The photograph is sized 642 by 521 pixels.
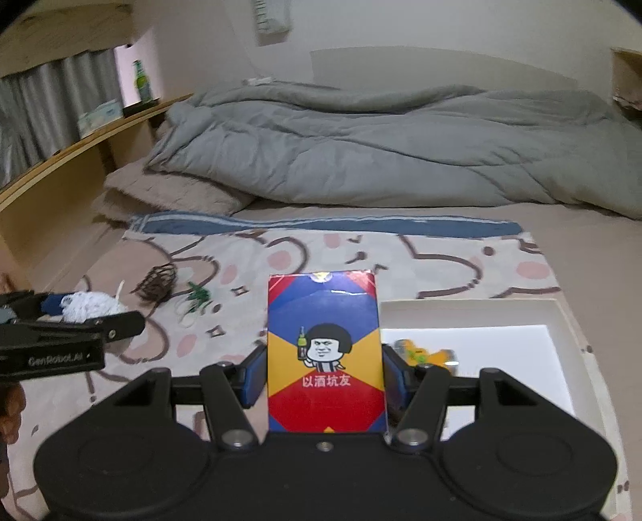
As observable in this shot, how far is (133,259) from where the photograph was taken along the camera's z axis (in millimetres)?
592

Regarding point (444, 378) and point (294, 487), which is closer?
point (294, 487)

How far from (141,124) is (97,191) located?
0.327 metres

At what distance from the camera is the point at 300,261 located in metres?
0.534

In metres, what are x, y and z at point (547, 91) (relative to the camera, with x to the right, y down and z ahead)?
(0.783, -0.667, 0.686)

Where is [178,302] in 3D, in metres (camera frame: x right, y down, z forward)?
(-0.274, 0.046, 0.502)

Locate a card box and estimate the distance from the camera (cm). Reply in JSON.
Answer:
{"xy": [325, 353], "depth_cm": 12.8}

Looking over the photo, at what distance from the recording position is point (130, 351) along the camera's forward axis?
412mm

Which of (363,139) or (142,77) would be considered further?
(142,77)

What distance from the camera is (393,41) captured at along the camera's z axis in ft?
2.781

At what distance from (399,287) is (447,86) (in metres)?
0.829

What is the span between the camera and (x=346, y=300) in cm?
13.9

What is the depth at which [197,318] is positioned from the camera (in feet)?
1.534

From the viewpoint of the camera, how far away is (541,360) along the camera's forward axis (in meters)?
0.320

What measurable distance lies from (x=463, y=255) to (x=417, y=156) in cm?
30.7

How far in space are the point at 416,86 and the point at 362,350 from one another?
1120 mm

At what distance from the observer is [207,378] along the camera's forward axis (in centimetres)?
8.3

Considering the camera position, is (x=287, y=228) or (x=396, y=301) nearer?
(x=396, y=301)
